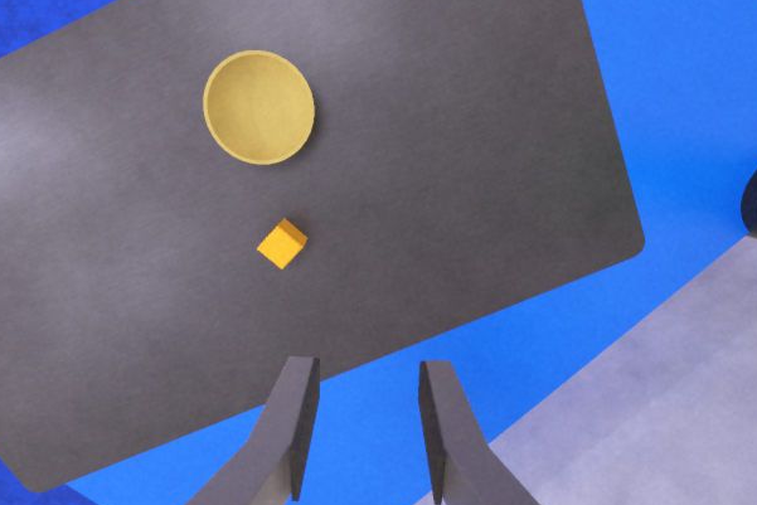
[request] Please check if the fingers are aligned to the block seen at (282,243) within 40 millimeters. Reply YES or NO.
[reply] NO
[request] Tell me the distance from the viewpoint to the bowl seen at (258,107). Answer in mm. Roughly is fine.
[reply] 301 millimeters
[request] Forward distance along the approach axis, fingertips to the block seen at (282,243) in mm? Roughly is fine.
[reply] 213 millimeters
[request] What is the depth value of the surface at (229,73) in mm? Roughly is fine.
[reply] 285 millimeters
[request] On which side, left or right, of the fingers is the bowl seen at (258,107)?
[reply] left
